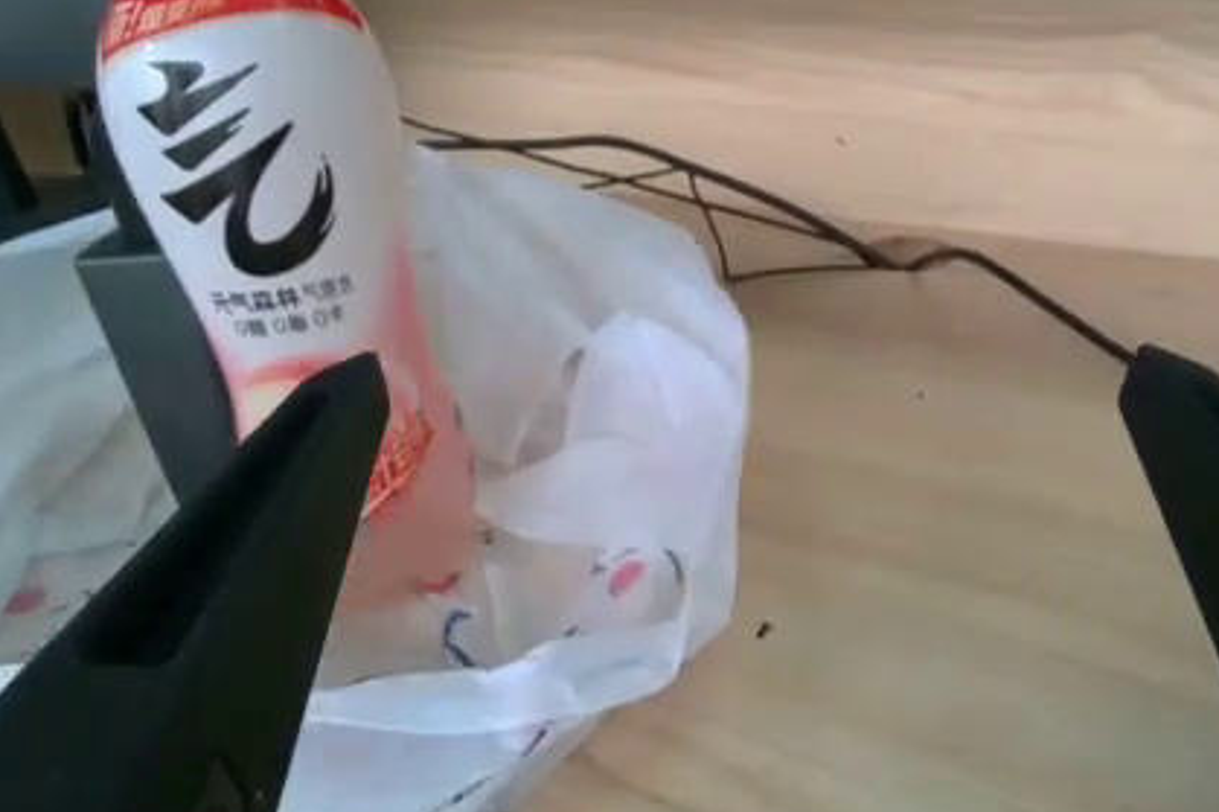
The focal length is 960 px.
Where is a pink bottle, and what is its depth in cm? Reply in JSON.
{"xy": [245, 80], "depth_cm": 20.7}
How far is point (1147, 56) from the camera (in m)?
0.43
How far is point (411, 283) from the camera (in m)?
0.26
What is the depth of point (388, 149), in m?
0.24
